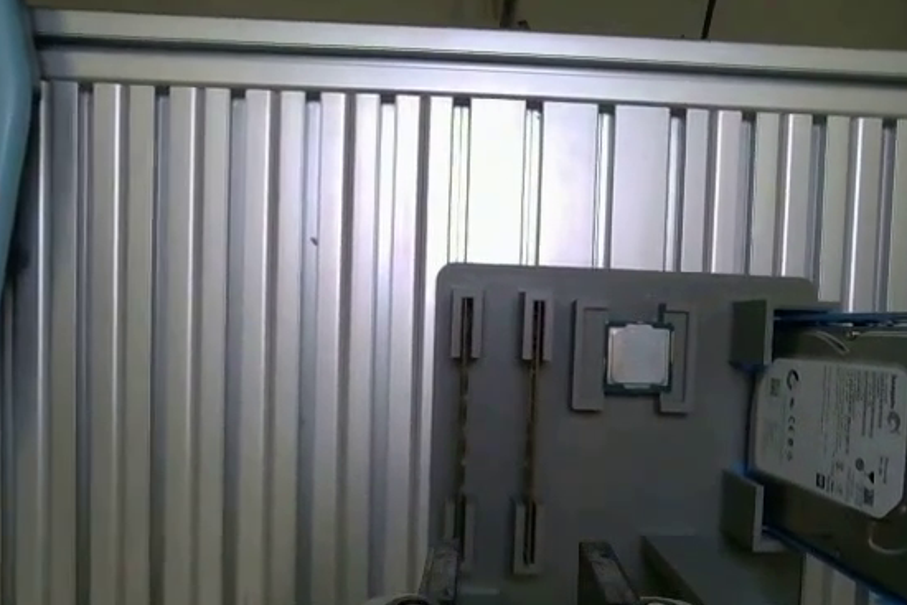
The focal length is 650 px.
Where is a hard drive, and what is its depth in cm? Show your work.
Location: (871, 440)
Edge pixels: (874, 325), (874, 586)
Span in pixels = 586 − 325 = 261 px
Actual span ≈ 10.1 cm
Distance = focal length × actual span / span in pixels = 650 × 10.1 / 261 = 25.2 cm
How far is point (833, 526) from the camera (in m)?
0.274
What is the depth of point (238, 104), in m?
0.347
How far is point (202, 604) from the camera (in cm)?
35.5
